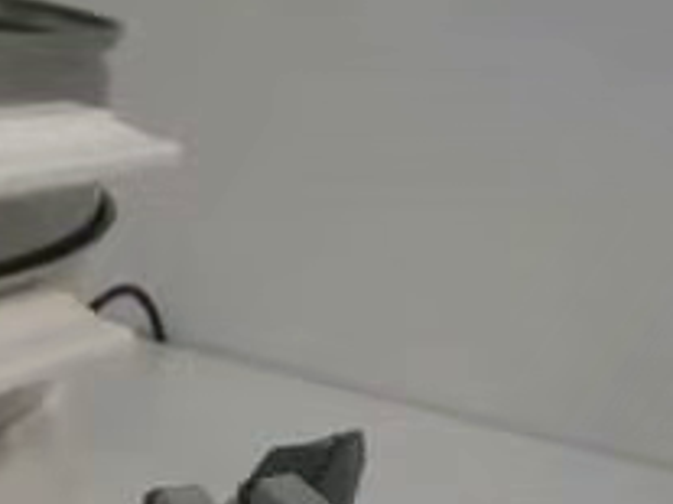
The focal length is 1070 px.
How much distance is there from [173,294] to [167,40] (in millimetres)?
162

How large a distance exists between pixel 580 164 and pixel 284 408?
22.1 cm

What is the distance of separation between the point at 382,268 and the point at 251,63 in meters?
0.15

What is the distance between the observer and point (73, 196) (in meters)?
0.37

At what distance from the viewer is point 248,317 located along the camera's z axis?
0.69 meters

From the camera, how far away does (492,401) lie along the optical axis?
0.63 metres

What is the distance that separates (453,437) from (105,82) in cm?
32.0

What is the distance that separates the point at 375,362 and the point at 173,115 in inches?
7.87

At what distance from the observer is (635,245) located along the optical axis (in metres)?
0.57

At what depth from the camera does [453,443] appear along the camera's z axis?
0.60 meters

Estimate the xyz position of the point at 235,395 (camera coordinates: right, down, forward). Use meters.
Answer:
(-0.056, 0.084, 0.651)

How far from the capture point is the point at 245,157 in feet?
2.21

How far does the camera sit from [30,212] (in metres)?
0.35

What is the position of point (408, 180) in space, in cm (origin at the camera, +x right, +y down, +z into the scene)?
(4.4, -4.2, 62.9)

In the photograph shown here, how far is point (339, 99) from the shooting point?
25.20 inches

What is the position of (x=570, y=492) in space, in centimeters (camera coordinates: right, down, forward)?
(12.4, 12.7, 55.4)

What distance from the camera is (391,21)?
62.1 centimetres
